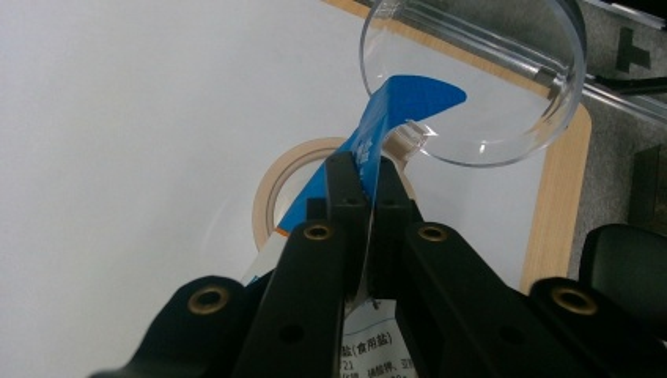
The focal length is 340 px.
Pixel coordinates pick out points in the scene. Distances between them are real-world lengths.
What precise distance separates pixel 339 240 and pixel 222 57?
249 mm

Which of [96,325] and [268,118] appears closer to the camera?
[96,325]

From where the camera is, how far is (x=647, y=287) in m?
0.303

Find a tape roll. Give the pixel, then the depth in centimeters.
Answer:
[271,196], 15.9 centimeters

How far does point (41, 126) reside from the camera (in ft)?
0.792

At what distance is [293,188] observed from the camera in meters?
0.166

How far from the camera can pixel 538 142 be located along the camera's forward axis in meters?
0.125

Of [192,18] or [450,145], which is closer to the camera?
[450,145]

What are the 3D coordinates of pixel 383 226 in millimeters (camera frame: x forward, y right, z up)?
(85, 12, -9)

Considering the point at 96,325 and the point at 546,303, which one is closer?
the point at 546,303

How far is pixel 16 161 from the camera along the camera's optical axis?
0.233 metres

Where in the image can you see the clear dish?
(490,87)

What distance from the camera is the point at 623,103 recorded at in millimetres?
1125

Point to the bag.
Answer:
[378, 133]

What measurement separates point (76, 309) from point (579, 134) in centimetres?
43.7

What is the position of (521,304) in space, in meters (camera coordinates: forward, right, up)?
(0.057, 0.032, -0.020)

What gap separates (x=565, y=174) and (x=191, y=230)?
1.065 ft

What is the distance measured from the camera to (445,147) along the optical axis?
146 millimetres

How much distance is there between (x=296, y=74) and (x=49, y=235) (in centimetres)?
20.9

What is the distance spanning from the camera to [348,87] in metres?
0.285
